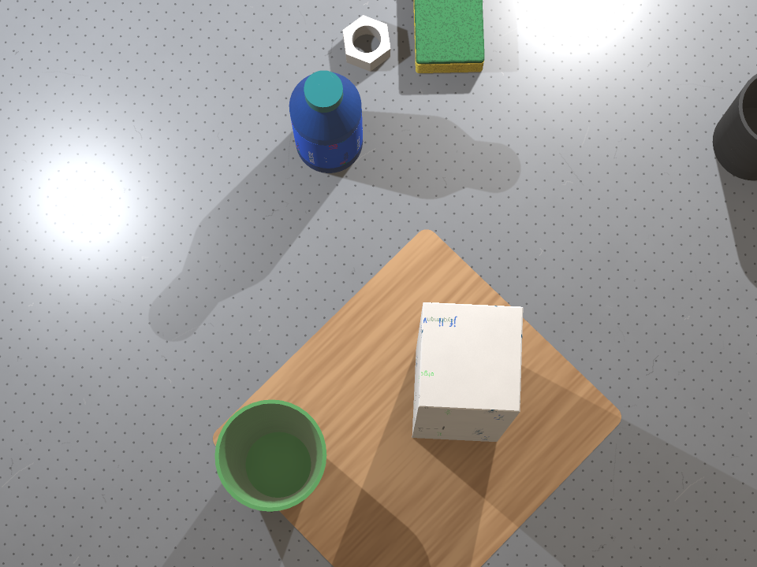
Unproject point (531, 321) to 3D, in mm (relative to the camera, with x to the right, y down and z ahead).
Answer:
(128, 32, 1236)

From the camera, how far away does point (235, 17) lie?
50.88 inches

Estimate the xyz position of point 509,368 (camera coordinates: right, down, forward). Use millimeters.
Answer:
(90, 59, 1020)

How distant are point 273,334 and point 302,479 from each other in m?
0.12

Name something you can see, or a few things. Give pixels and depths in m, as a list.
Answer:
- box (467, 371): 1.019 m
- cup (270, 455): 1.209 m

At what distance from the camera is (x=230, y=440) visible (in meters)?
1.15

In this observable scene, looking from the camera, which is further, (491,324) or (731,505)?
(731,505)

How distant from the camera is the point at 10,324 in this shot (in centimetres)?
123.6

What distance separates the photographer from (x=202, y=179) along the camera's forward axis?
4.141 feet

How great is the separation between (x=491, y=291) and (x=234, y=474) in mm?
265

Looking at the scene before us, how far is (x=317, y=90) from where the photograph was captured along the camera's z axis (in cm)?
113.8

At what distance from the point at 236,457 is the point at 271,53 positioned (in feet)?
1.17

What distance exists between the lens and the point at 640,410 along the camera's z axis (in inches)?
48.07

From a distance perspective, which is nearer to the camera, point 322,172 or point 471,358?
point 471,358

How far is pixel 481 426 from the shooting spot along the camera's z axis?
1.11 meters

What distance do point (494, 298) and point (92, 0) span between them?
43.9 centimetres

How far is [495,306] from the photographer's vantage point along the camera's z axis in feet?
3.38
